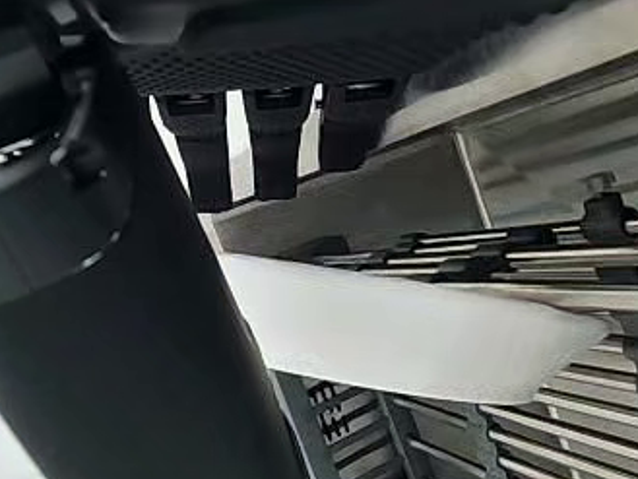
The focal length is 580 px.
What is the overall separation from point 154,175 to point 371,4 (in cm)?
2.9

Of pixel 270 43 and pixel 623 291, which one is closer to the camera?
pixel 270 43

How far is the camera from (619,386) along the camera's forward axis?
0.779ft

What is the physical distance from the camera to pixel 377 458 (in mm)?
387

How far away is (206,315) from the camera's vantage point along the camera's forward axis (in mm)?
74

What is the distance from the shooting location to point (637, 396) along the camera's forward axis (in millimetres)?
240

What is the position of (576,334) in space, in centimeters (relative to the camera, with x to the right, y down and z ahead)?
(7.1, 2.7, 18.4)

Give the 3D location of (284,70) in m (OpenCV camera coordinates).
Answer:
(-0.005, -0.025, 0.088)

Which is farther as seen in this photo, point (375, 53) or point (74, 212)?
point (375, 53)

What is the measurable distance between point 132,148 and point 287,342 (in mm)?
109

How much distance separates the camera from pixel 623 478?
0.249 meters

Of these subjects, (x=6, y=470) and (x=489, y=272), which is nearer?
(x=489, y=272)

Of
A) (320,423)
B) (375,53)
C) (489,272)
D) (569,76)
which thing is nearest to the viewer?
(375,53)

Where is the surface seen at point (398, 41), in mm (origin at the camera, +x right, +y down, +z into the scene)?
(10, -26, 80)

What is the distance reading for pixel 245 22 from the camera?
59 millimetres

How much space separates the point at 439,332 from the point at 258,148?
0.070 meters

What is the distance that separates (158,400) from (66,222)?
2.6 cm

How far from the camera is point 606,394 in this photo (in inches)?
9.84

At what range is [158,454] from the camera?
0.238 ft

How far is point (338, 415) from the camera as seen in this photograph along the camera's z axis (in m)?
0.379

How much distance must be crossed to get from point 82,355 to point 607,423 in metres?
0.249

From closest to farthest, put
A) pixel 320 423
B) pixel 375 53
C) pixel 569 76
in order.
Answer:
pixel 375 53 → pixel 569 76 → pixel 320 423

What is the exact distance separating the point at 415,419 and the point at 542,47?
0.971 ft
